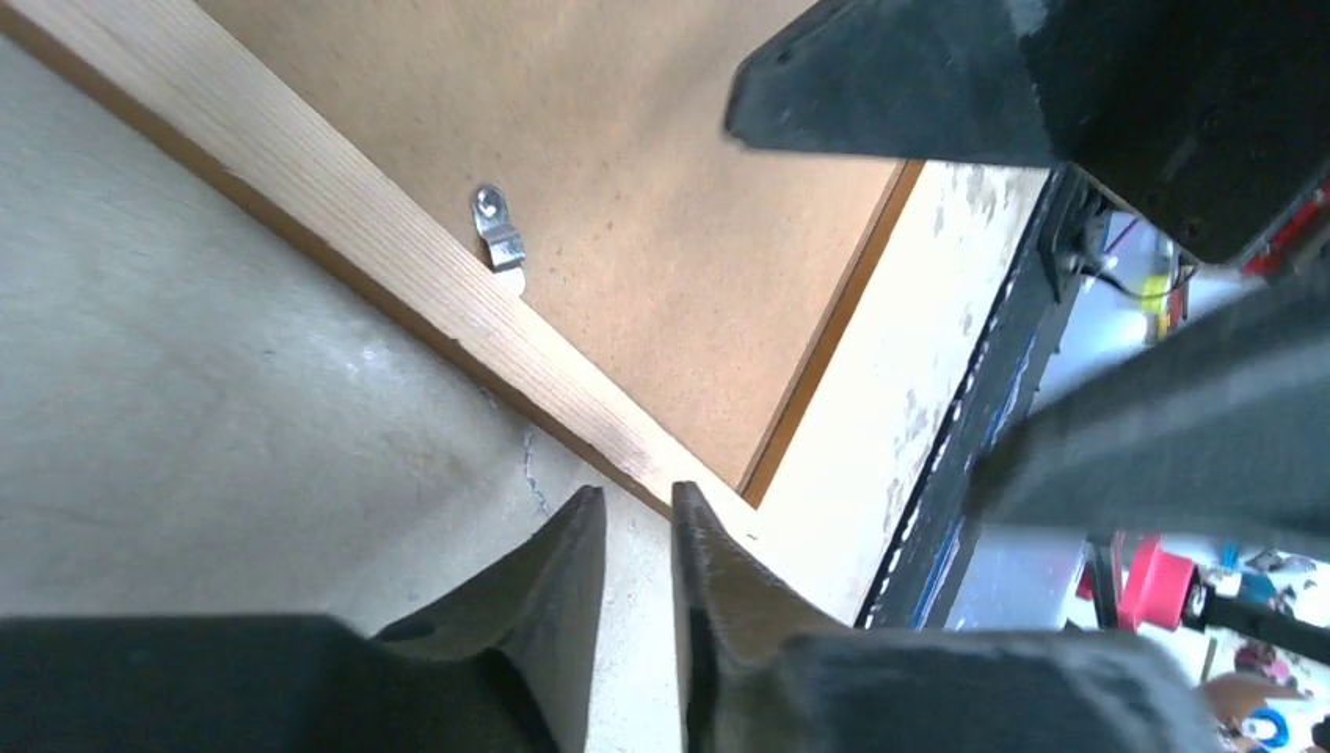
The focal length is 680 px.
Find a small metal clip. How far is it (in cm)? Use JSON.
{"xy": [496, 228], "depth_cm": 13.8}
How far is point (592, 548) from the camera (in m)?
0.13
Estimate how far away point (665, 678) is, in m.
0.23
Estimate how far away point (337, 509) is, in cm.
13.1
